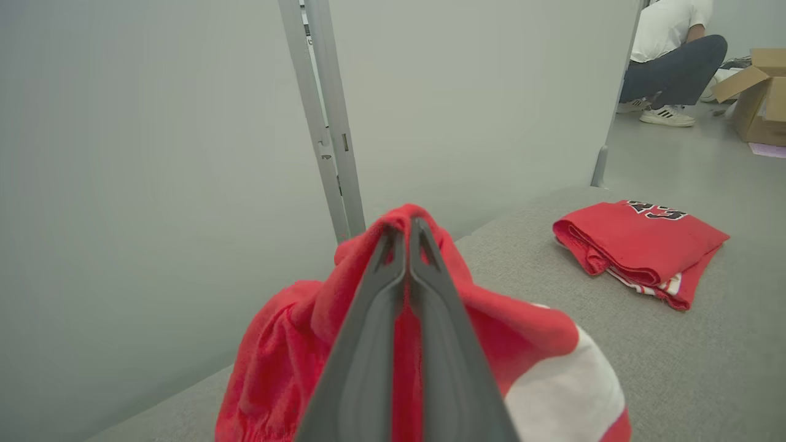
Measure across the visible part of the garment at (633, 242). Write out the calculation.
Actual span ≈ 18.5 cm
Opposite edges: (567, 215), (703, 270)
Apparent span = sqrt((703 - 567)^2 + (270 - 215)^2) = 147 px
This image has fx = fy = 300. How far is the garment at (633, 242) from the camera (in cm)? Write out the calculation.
Distance = focal length * actual span / apparent span = 300 * 18.5 / 147 = 37.8 cm
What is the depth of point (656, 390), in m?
0.26
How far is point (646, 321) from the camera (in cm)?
31.9
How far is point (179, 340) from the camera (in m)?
0.56
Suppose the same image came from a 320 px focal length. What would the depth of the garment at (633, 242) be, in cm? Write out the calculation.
Distance = focal length * actual span / apparent span = 320 * 18.5 / 147 = 40.3 cm
